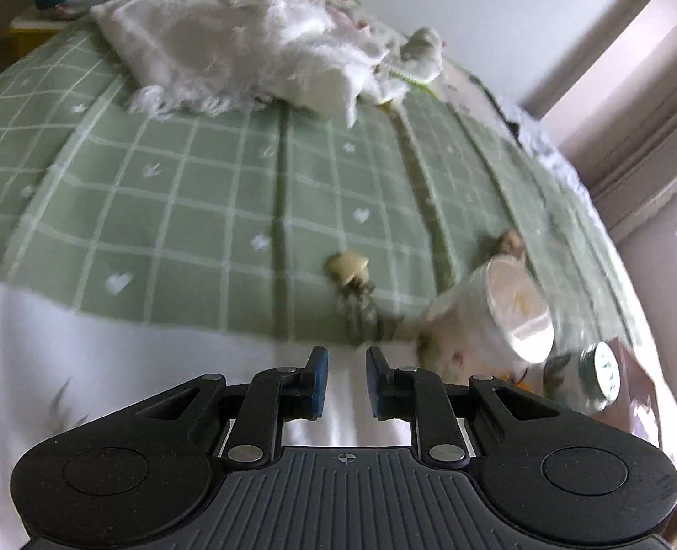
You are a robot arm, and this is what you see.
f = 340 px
- the white cloth at (116, 359) vs the small grey-white soft toy at (422, 55), which is further away
- The small grey-white soft toy.
- Between the fringed white towel at (216, 48) and the green-lidded jar at (591, 377), what's the distance?
- Around 506 millimeters.
- What depth does the camera see the bed at (184, 189) at?
- Around 242 millimeters.
- I'm wondering how far the small grey-white soft toy at (422, 55) is from the spot at pixel (192, 312).
- Around 740 millimeters.
- For the spot at pixel (114, 139) and the spot at pixel (294, 136), which is farther from the camera?
- The spot at pixel (294, 136).
- 400 millimeters: is the fringed white towel at (216, 48) farther than that from the camera? Yes or no?
- No.
- Find the distance between the green-lidded jar at (591, 377) and the camera.
- Around 268 millimeters.
